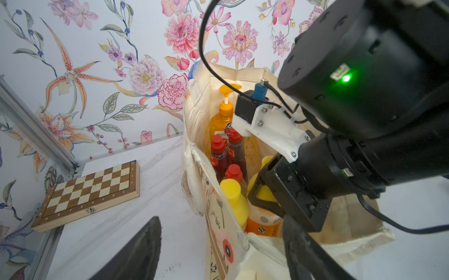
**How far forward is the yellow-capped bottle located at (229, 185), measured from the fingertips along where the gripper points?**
106 millimeters

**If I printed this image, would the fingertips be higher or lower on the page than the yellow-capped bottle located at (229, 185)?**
lower

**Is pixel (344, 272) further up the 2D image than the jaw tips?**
no

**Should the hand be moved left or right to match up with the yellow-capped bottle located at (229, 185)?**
right

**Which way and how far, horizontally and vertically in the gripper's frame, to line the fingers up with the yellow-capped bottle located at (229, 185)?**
right by 11 millimeters, down by 69 millimeters

